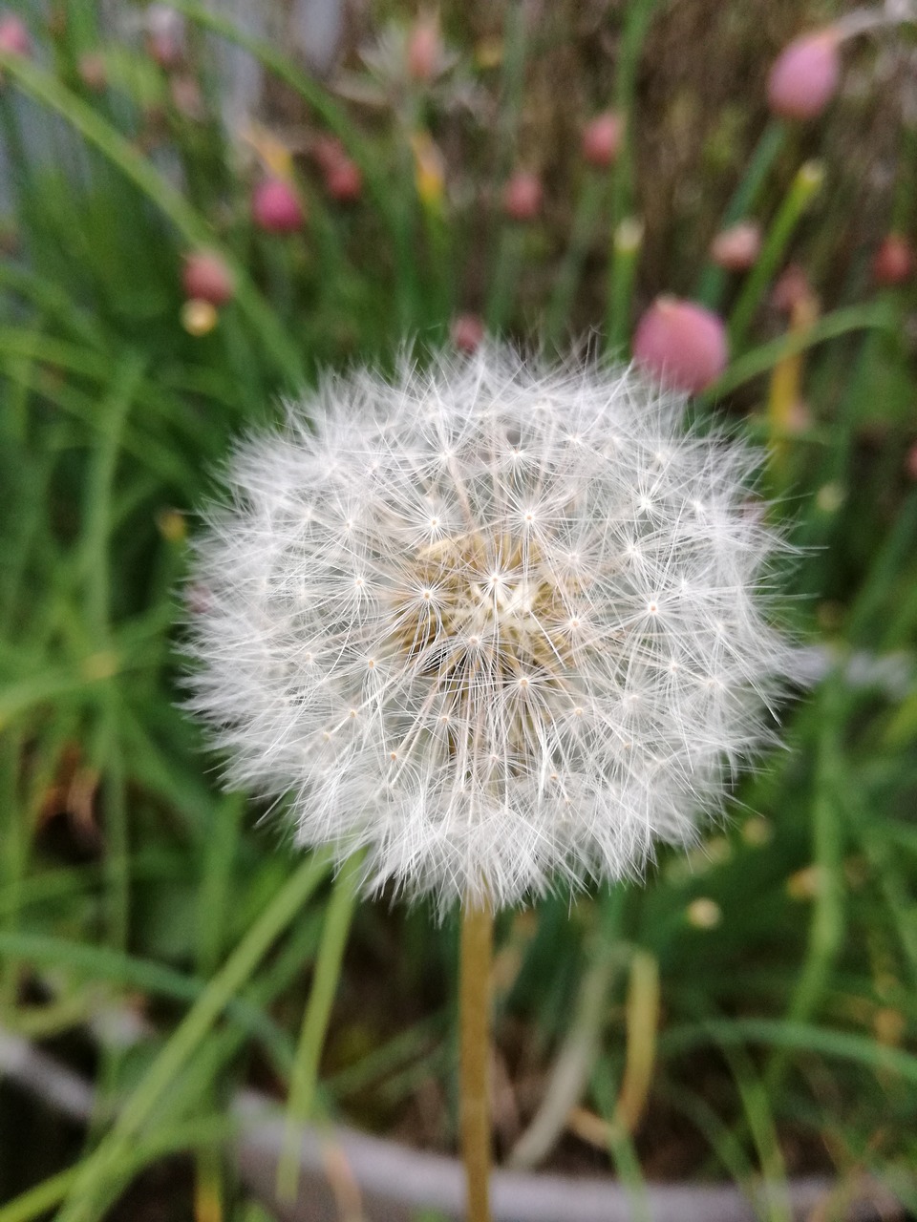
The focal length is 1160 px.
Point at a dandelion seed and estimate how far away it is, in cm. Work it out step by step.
Location: (489, 621)
Endpoints: (191, 616), (778, 636)
Size in pixels = √((778 − 191)² + (636 − 616)²) = 587 px
Actual size ≈ 5.4 cm
Depth = focal length × actual size ÷ size in pixels = 1160 × 5.4 ÷ 587 = 10.7 cm
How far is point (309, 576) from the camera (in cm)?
10.8
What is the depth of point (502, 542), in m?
0.10
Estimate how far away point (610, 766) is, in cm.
10.4
